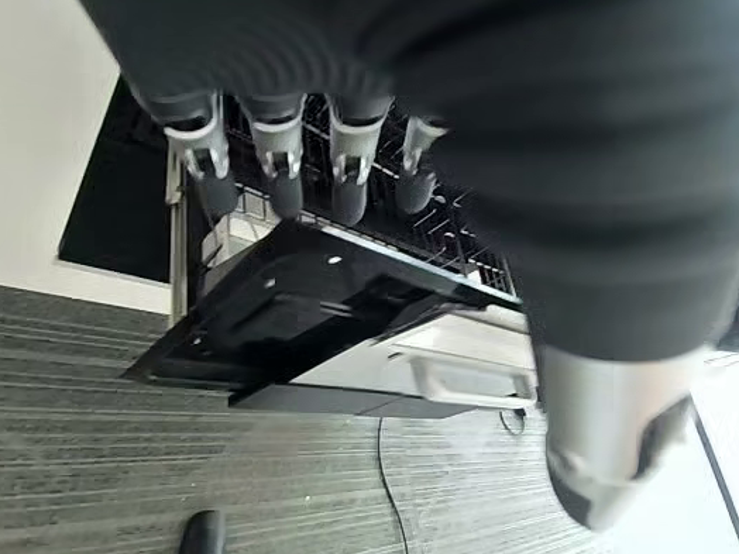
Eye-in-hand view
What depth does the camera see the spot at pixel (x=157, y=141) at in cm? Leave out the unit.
44
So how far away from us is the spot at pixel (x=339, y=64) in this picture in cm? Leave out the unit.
7
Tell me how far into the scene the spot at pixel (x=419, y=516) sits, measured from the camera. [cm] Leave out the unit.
96
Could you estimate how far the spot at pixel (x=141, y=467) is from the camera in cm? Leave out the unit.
63
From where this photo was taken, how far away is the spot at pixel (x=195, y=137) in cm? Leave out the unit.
13
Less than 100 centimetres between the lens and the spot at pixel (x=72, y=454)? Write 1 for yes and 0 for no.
1
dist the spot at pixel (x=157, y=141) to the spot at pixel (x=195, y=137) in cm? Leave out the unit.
36
